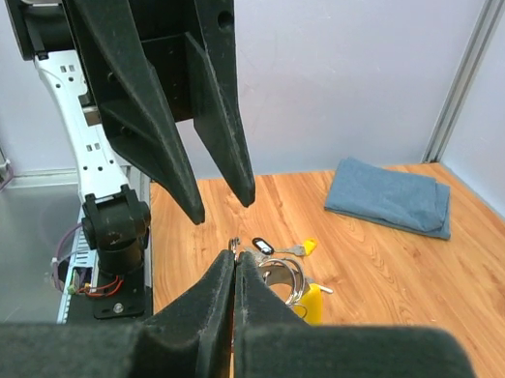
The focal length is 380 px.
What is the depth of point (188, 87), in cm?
20.2
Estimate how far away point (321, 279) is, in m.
0.618
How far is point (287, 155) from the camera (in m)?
0.908
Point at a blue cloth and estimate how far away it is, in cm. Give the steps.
Location: (398, 199)
Endpoints: (332, 183), (448, 211)
Span in pixels = sqrt((448 - 332)^2 + (211 - 183)^2) = 119 px
Actual span ≈ 23.6 cm
Distance from the camera = focal length * actual span / span in pixels = 380 * 23.6 / 119 = 75.4 cm
